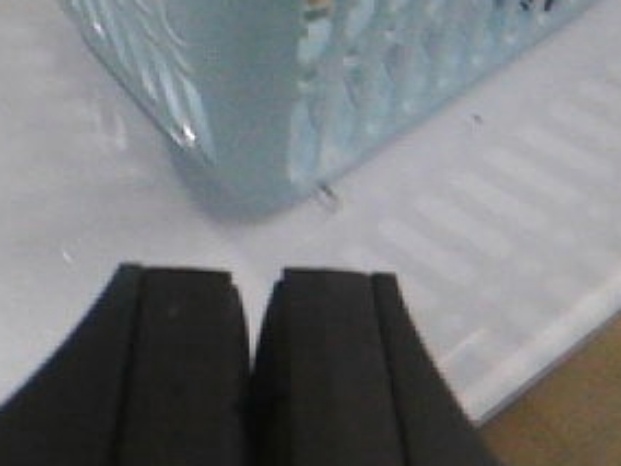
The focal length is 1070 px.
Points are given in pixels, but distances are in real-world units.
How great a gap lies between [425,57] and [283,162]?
7.2cm

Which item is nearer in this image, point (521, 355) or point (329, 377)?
point (329, 377)

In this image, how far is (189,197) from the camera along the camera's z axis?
43.1 centimetres

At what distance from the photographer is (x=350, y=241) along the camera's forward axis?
0.422m

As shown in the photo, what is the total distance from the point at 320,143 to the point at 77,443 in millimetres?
316

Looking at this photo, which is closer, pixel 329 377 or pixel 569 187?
pixel 329 377

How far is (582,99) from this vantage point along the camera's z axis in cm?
45.4

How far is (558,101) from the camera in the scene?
0.454 metres

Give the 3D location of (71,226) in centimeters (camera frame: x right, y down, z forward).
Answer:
(-9.5, -0.2, 42.4)

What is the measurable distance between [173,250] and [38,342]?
0.061 meters

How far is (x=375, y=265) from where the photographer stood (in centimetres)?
41.7

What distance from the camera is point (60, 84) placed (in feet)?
1.508

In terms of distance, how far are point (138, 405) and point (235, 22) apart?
23.4 cm

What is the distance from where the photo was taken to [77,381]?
0.091m

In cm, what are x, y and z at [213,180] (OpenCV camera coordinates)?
(-3.9, -2.1, 43.2)

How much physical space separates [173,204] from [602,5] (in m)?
0.212

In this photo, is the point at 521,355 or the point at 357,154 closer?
the point at 521,355

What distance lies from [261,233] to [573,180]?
0.127 metres

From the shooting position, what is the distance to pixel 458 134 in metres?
0.445

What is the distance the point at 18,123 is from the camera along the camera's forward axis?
1.475 feet

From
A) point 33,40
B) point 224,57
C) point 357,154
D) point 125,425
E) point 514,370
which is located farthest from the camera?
point 33,40

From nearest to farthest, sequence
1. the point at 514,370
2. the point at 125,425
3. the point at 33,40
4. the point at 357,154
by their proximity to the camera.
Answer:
the point at 125,425, the point at 514,370, the point at 357,154, the point at 33,40

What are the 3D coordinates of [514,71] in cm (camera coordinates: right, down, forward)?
(8.8, -7.0, 46.2)
